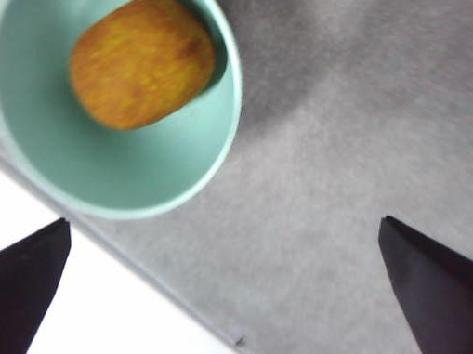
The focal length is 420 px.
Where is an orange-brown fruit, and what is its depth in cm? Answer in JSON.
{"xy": [144, 60], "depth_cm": 18.4}
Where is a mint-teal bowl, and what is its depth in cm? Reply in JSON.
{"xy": [102, 172], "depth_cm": 21.4}
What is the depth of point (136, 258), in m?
0.267
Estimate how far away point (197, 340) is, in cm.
27.2
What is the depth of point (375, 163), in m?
0.214
